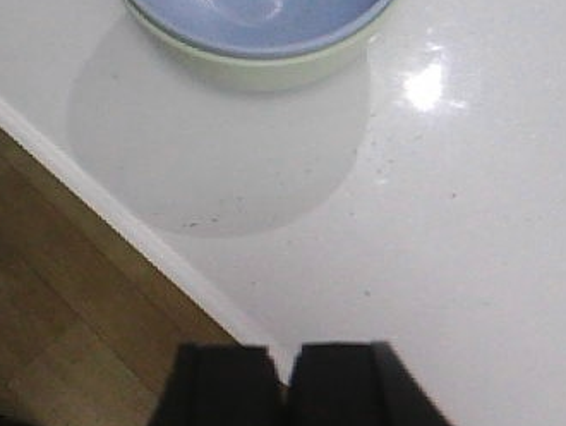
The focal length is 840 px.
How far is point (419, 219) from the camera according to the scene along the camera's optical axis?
373mm

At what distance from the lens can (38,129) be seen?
15.24 inches

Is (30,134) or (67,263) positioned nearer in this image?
(30,134)

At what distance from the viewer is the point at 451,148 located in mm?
387

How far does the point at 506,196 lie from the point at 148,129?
0.165m

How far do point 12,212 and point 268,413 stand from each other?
3.880ft

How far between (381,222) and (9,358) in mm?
883

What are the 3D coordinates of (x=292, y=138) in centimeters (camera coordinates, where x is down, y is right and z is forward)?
(-3.4, 0.4, 38.7)

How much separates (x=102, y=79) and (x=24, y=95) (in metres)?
0.036

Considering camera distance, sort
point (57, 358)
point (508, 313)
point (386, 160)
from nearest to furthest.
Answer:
point (508, 313), point (386, 160), point (57, 358)

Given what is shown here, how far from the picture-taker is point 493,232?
37.1 cm

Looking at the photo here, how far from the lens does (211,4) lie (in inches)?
15.61

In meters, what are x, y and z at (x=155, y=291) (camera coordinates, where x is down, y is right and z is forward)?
(0.107, -0.176, 1.166)

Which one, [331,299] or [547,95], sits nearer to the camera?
[331,299]

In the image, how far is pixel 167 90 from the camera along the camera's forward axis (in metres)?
0.396

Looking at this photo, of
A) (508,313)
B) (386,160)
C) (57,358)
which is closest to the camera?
(508,313)

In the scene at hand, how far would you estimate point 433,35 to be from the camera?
1.354 ft

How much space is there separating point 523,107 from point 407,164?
0.210 feet

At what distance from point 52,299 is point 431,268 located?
0.890m

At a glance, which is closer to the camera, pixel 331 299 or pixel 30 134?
pixel 331 299

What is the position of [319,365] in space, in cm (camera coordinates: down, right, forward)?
(1.8, 0.4, 10.4)

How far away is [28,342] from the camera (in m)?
1.141

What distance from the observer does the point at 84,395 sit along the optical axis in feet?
3.649
